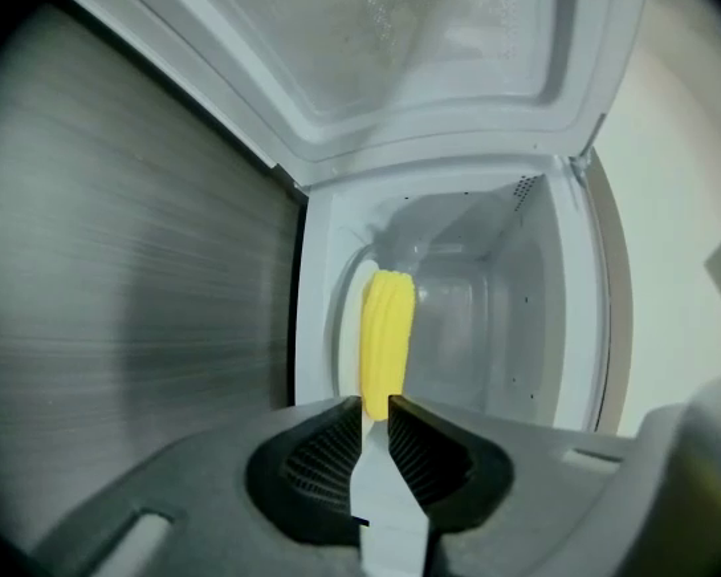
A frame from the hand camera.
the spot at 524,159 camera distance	10.6 centimeters
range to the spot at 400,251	36.1 centimeters
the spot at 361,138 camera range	12.7 centimeters
